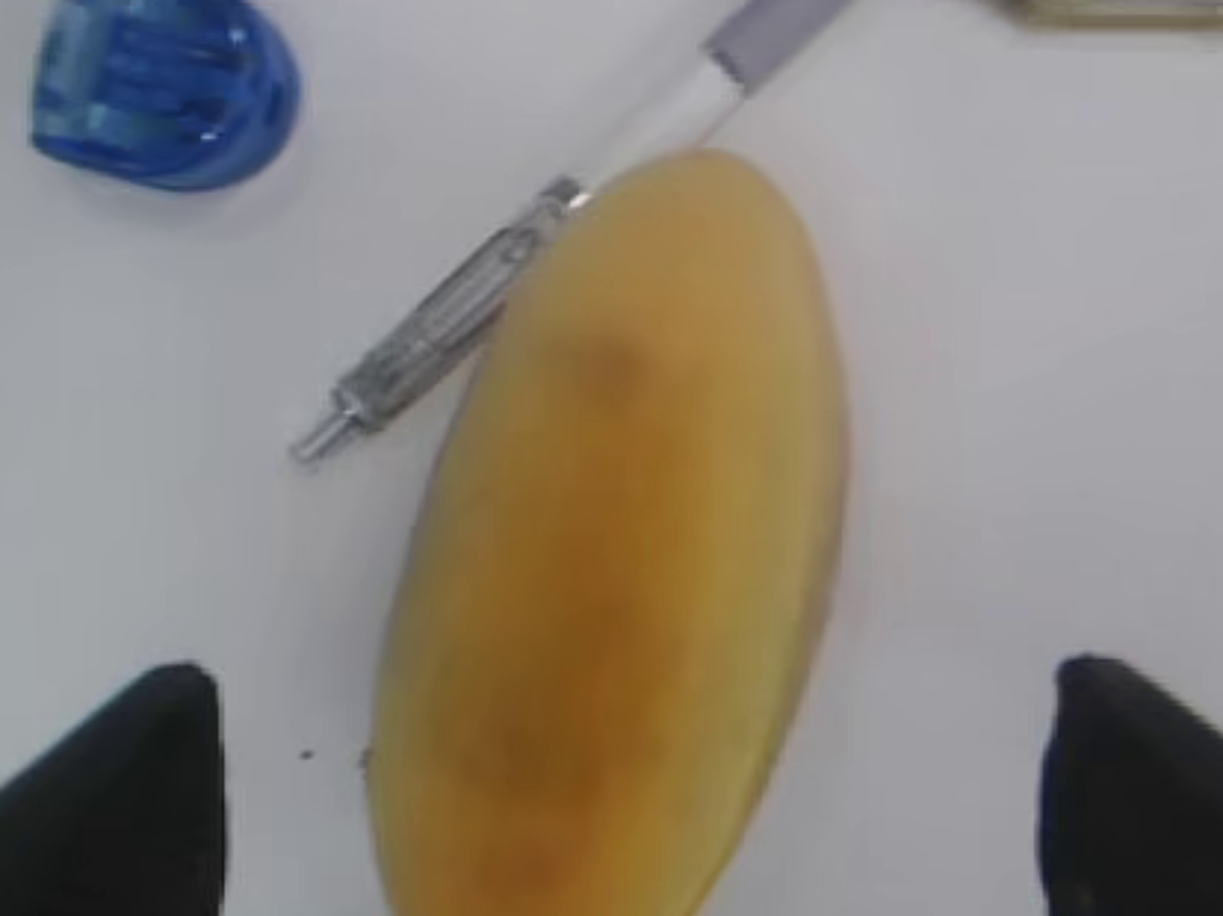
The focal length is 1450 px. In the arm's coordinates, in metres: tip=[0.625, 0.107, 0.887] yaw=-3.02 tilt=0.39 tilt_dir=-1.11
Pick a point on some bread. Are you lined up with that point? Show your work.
Bread: at (604, 580)
Spot straight below the gripper: (689, 634)
Error right in the picture: about -0.010 m
Error up in the picture: about 0.007 m
Picture right, in the arm's axes = (cos(yaw), sin(yaw)) = (cos(-3.02), sin(-3.02)) = (-0.993, -0.121)
Picture up, in the arm's axes = (-sin(yaw), cos(yaw)) = (0.121, -0.993)
Move = error right * picture right + error up * picture up = -0.010 * (-0.993, -0.121) + 0.007 * (0.121, -0.993) = (0.011, -0.006) m
Goal = tip + move = (0.625, 0.107) + (0.011, -0.006) = (0.636, 0.101) m
Distance to move = sqrt(0.011^2 + (-0.006)^2) = 0.013 m
Lined up (within 0.02 m)? 0.013 < 0.02, so yes
